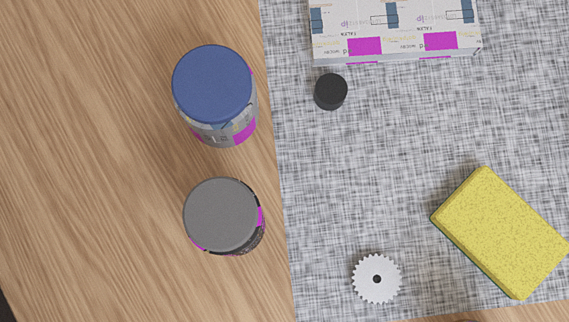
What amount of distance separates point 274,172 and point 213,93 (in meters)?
0.129

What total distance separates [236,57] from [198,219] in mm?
145

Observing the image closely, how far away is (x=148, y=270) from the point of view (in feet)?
1.829

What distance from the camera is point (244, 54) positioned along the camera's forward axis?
1.954 ft

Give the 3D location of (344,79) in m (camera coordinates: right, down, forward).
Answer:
(0.059, -0.080, 0.564)

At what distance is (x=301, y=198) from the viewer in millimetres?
569

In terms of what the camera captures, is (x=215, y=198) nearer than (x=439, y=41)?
Yes

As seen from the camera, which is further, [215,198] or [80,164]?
[80,164]

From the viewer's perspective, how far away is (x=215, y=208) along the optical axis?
0.421 m

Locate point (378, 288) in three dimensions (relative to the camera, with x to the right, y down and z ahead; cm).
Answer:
(8.7, 11.9, 53.9)

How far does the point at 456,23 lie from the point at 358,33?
98mm

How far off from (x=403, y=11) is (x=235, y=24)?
0.172 m

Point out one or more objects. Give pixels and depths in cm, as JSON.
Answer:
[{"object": "gear", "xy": [384, 282], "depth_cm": 54.0}, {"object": "jar", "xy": [223, 217], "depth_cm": 42.0}, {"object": "sponge", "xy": [500, 233], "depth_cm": 53.7}]

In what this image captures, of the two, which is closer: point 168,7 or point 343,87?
point 343,87

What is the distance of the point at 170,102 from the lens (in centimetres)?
58.6

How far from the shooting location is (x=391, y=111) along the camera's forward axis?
585mm

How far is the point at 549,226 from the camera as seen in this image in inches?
21.19

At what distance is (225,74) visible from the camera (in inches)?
18.87
